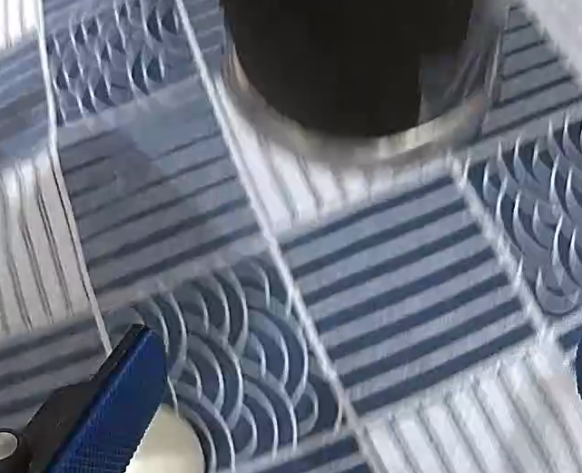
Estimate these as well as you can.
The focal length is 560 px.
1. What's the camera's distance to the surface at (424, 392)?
18.5 centimeters
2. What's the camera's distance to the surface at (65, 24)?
25.3 centimeters
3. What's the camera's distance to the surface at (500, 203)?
20.2 centimeters
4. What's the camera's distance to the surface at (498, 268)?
19.4 centimeters
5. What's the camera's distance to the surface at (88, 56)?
24.5 centimeters
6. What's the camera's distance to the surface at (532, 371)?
18.2 centimeters
